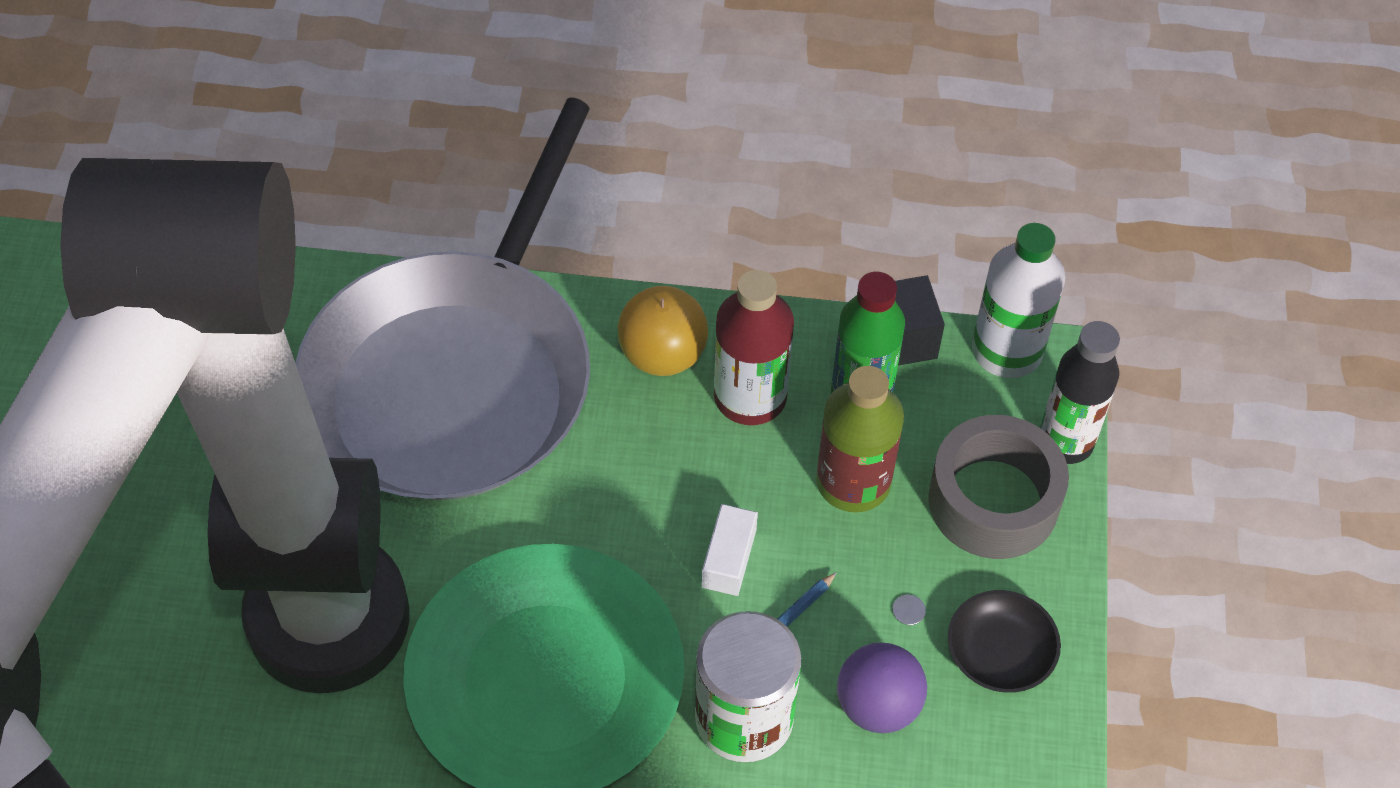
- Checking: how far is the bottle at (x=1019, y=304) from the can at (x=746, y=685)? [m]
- 0.40 meters
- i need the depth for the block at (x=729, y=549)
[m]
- 1.50 meters
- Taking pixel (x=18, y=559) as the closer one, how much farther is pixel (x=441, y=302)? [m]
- 0.61 meters
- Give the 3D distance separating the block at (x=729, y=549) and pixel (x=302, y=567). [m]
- 0.34 meters
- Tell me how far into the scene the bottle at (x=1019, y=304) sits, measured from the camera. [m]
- 1.54 meters
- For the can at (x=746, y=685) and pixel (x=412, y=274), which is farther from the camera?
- pixel (x=412, y=274)
